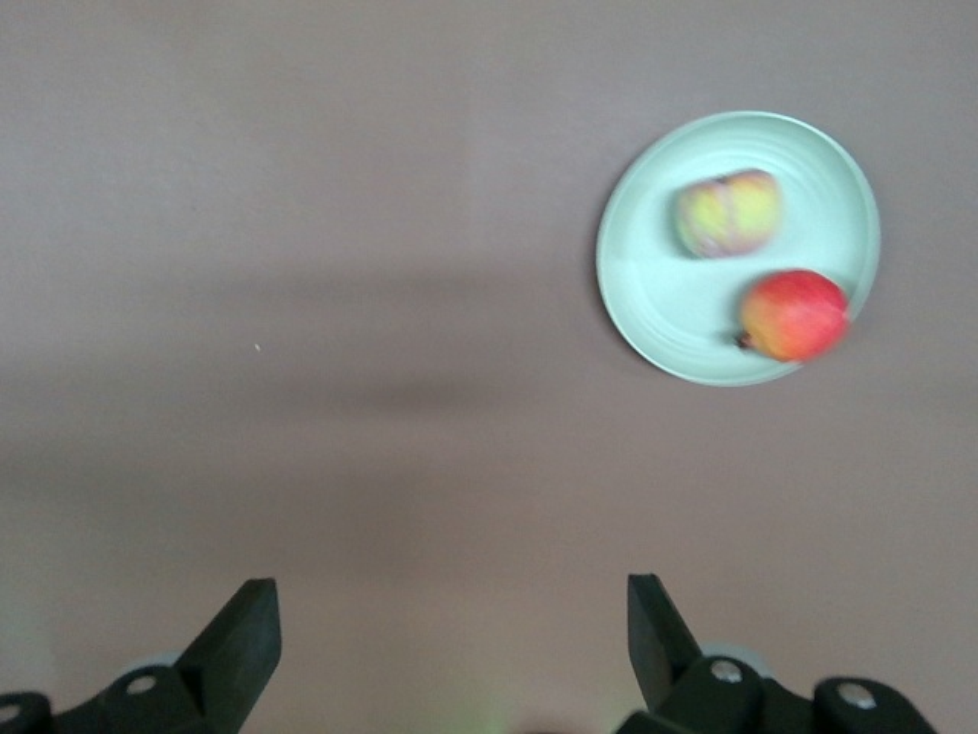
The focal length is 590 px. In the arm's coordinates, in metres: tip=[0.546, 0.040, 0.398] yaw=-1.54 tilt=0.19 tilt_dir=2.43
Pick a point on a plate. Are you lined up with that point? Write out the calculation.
Plate: pixel (670, 298)
Spot straight below the gripper: (530, 326)
Gap right in the picture ≈ 0.124 m
Gap up in the picture ≈ 0.026 m
Picture right, in the arm's axes = (cos(yaw), sin(yaw)) = (cos(-1.54), sin(-1.54)) = (0.031, -1.000)
Picture up, in the arm's axes = (-sin(yaw), cos(yaw)) = (1.000, 0.031)
Move = gap right · picture right + gap up · picture up = 0.124 · (0.031, -1.000) + 0.026 · (1.000, 0.031) = (0.030, -0.123) m
New position = tip + move = (0.546, 0.040) + (0.030, -0.123) = (0.576, -0.083) m
Length of the move = √(0.030² + (-0.123)²) = 0.127 m
Lined up (within 0.02 m)? 0.127 ≥ 0.02, so no
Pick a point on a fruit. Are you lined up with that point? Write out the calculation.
Fruit: pixel (728, 214)
Spot straight below the gripper: (530, 326)
Gap right in the picture ≈ 0.150 m
Gap up in the picture ≈ 0.098 m
Picture right, in the arm's axes = (cos(yaw), sin(yaw)) = (cos(-1.54), sin(-1.54)) = (0.031, -1.000)
Picture up, in the arm's axes = (-sin(yaw), cos(yaw)) = (1.000, 0.031)
Move = gap right · picture right + gap up · picture up = 0.150 · (0.031, -1.000) + 0.098 · (1.000, 0.031) = (0.103, -0.147) m
New position = tip + move = (0.546, 0.040) + (0.103, -0.147) = (0.649, -0.107) m
Length of the move = √(0.103² + (-0.147)²) = 0.179 m
Lined up (within 0.02 m)? 0.179 ≥ 0.02, so no
